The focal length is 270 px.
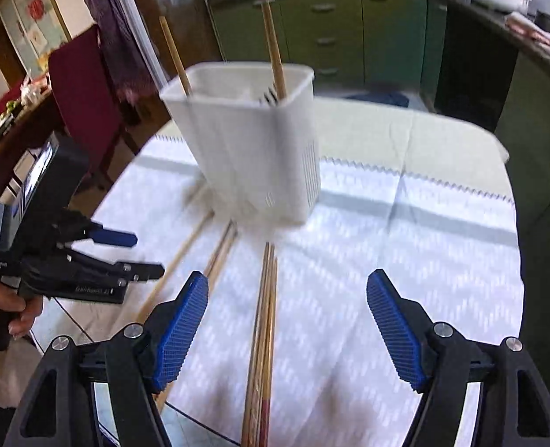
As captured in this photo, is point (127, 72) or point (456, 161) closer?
point (456, 161)

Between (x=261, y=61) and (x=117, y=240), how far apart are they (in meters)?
1.65

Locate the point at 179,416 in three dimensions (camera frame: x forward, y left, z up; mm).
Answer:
(206, 95, -191)

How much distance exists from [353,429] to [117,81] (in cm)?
148.8

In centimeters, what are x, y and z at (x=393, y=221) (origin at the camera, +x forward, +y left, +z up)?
(28.2, -13.1, 0.2)

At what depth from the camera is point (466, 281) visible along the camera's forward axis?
224 millimetres

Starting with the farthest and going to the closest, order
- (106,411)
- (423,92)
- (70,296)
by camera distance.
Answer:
(423,92) → (106,411) → (70,296)

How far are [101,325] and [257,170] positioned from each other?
27.2cm

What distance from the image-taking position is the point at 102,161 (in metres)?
1.05

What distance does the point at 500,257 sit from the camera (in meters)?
0.23

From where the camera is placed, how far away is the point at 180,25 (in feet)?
3.29

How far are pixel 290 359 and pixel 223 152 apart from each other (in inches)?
8.05

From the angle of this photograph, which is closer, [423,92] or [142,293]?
[142,293]

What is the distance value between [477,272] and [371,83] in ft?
5.63

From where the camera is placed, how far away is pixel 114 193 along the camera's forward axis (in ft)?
1.33

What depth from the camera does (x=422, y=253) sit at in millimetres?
253

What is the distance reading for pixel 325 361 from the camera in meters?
0.22

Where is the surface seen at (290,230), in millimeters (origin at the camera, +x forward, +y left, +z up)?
(302, -17, -8)

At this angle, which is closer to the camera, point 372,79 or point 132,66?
point 132,66

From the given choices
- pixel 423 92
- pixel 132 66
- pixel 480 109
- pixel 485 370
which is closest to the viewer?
pixel 485 370

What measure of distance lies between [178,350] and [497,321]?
0.28 meters

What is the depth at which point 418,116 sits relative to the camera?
373 millimetres

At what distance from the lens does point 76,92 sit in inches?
30.79
